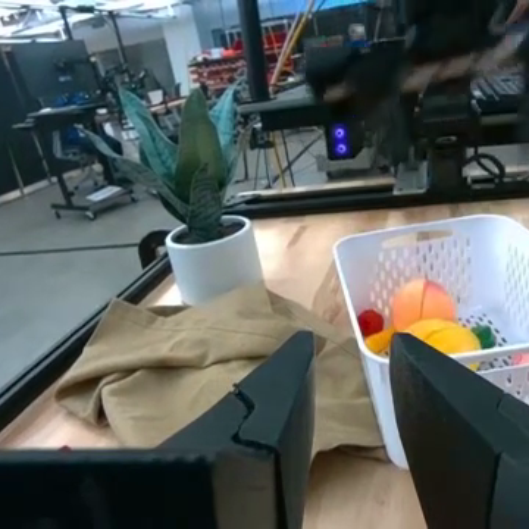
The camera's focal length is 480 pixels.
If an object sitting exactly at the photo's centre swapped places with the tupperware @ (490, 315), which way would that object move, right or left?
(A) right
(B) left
A
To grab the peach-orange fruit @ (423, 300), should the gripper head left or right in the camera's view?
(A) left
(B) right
B
